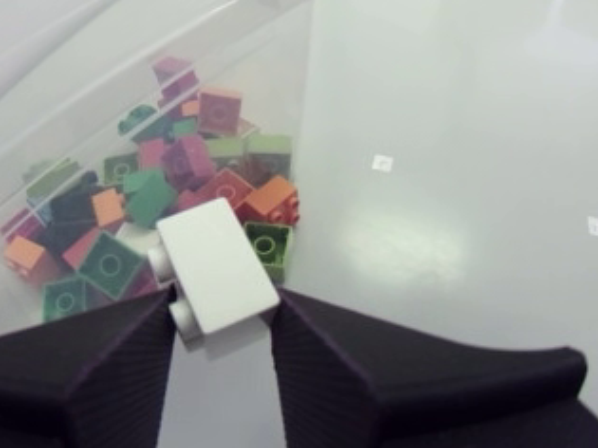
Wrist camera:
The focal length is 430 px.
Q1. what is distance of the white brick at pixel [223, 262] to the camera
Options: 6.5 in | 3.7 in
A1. 3.7 in

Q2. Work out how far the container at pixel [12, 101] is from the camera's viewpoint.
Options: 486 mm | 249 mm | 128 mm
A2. 249 mm

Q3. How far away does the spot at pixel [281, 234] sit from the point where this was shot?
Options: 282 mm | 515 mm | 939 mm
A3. 282 mm

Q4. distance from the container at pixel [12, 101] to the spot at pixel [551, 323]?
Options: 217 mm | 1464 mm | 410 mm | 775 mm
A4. 410 mm

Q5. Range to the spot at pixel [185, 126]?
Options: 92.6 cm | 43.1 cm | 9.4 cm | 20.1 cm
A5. 20.1 cm

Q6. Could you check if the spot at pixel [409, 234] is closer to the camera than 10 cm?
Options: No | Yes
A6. No

